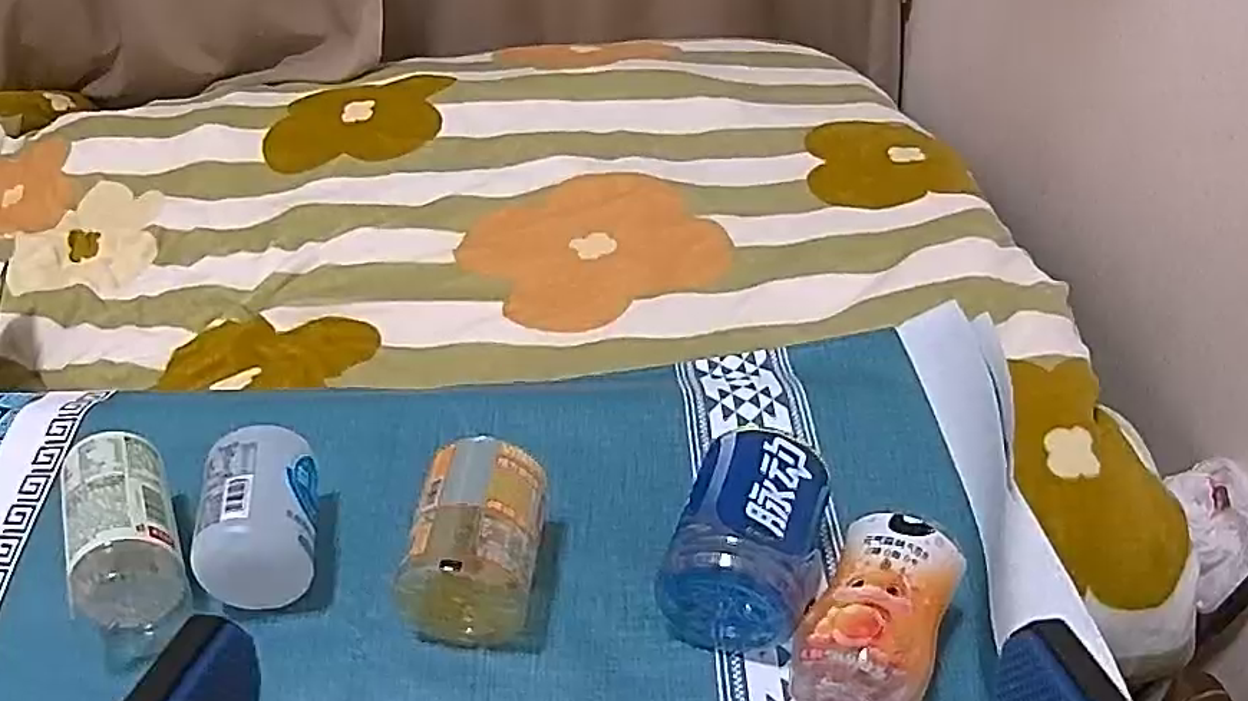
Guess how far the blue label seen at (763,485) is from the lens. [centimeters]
Looks like 38.0 cm.
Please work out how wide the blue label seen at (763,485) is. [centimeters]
It measures about 6.0 cm.
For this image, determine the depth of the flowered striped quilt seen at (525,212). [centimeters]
Depth: 99.6 cm.
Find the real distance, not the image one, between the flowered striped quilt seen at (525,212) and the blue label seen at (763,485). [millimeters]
Around 681 mm.
